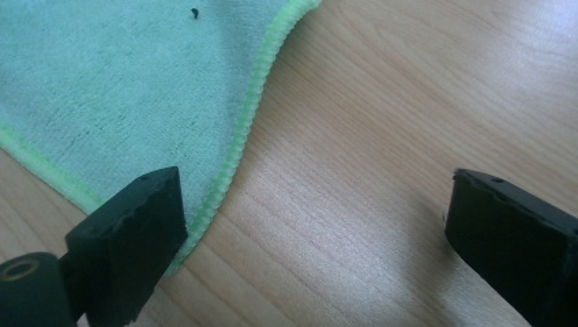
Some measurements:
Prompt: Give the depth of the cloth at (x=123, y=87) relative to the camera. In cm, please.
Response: 10.8 cm

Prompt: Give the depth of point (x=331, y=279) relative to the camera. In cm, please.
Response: 9.4 cm

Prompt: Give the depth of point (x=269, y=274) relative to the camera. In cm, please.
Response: 9.4 cm

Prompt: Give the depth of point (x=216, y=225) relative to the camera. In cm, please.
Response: 10.0 cm

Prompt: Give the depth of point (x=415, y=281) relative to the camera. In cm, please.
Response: 9.4 cm

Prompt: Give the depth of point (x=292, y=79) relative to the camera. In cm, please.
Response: 12.7 cm

